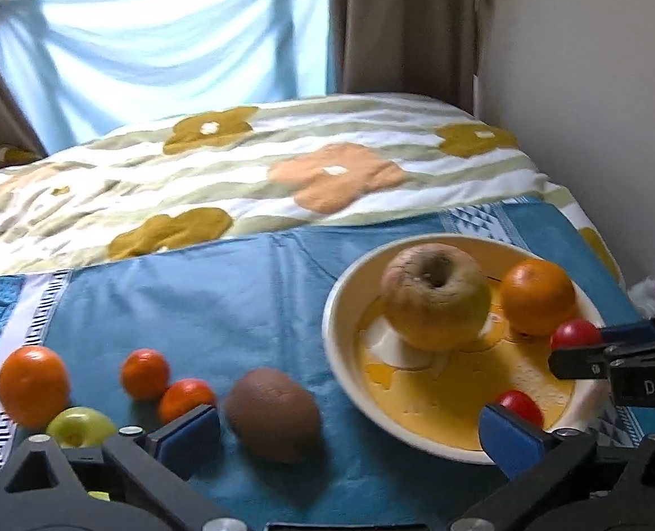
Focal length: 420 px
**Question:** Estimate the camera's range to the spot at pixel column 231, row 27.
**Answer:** Around 1354 mm.

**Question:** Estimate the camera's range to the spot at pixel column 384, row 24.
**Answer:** Around 1275 mm.

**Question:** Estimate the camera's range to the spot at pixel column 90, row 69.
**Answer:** Around 1299 mm.

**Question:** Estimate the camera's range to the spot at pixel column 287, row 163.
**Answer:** Around 946 mm.

